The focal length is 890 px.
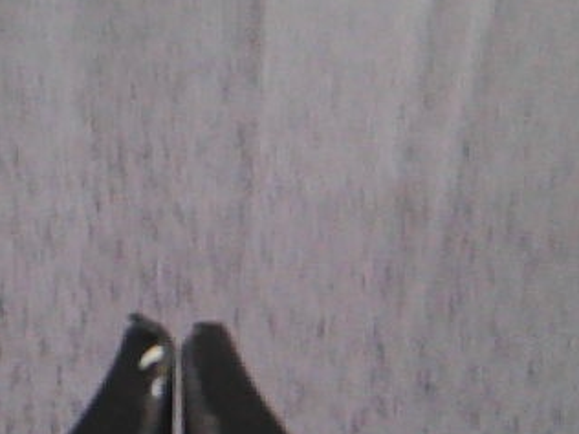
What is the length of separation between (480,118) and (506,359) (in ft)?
0.398

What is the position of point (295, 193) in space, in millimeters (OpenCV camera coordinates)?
(2, -7, 270)

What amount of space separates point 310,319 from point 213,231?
42 mm

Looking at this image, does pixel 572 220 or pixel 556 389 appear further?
pixel 572 220

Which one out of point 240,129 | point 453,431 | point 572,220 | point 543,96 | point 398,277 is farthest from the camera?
point 543,96

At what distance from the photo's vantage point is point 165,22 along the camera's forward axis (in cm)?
36.8

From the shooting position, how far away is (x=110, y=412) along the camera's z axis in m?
0.089

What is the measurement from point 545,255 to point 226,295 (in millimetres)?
89

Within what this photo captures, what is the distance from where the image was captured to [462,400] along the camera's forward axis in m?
0.209

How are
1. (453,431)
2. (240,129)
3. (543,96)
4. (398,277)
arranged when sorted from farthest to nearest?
(543,96)
(240,129)
(398,277)
(453,431)

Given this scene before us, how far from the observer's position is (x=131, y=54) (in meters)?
0.342

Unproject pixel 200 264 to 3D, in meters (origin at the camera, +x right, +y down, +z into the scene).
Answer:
(-0.023, 0.013, 0.238)

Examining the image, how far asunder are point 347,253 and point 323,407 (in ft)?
0.184

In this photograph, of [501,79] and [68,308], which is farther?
[501,79]

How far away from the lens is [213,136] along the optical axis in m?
0.293

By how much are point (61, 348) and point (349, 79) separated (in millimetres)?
171

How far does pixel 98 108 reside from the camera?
11.88 inches

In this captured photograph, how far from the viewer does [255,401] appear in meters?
0.093

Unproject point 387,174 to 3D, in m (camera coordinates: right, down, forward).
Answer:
(0.030, -0.013, 0.284)

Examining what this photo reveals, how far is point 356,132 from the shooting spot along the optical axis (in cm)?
30.4

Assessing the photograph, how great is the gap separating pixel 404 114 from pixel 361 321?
0.113 m

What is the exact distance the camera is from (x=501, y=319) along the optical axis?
232 mm

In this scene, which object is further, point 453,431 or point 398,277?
point 398,277
